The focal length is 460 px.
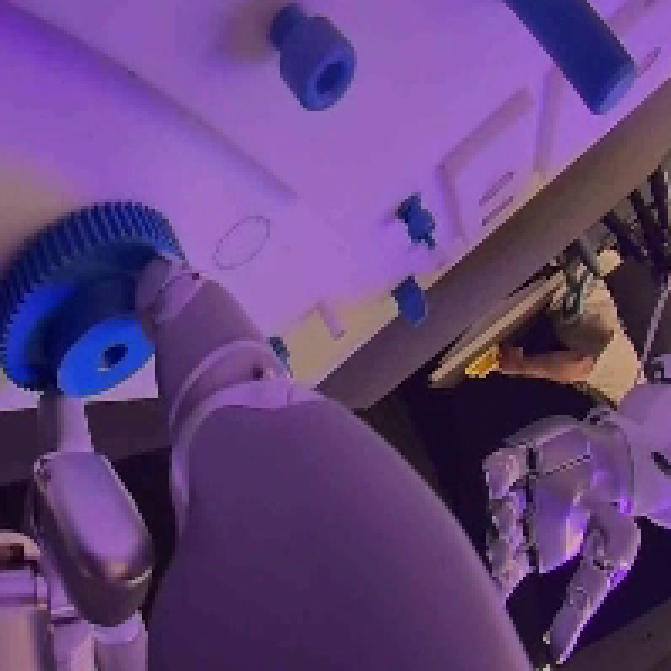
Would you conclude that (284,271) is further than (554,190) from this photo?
No

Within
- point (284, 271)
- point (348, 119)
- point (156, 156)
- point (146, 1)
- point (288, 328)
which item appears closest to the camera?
point (146, 1)

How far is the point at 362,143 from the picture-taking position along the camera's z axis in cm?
15.1

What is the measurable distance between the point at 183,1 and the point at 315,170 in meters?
0.076

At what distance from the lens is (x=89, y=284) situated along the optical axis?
0.106 meters

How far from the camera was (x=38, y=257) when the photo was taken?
94 millimetres

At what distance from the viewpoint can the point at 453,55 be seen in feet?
0.465

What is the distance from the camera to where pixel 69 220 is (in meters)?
0.099

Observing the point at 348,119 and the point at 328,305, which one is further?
the point at 328,305

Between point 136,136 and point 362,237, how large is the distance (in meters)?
0.140

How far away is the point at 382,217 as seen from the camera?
223mm

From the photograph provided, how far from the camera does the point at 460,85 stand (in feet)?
0.534

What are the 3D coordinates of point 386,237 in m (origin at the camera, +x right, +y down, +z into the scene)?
(0.027, -0.041, 0.247)

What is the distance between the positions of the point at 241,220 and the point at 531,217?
34.1 cm

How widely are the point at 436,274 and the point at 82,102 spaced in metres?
0.313

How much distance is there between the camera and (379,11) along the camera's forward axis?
0.342 feet

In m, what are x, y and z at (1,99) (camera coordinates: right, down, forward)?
(-0.057, -0.040, 0.068)

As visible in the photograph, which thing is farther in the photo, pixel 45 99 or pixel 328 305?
pixel 328 305

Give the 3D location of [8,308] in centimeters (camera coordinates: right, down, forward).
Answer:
(-7.8, -0.9, 9.3)

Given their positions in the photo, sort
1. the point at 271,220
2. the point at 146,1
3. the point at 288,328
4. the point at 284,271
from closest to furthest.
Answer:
the point at 146,1, the point at 271,220, the point at 284,271, the point at 288,328

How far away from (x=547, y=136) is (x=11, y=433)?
0.302 m

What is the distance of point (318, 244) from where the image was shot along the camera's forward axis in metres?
0.203

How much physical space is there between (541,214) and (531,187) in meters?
0.114
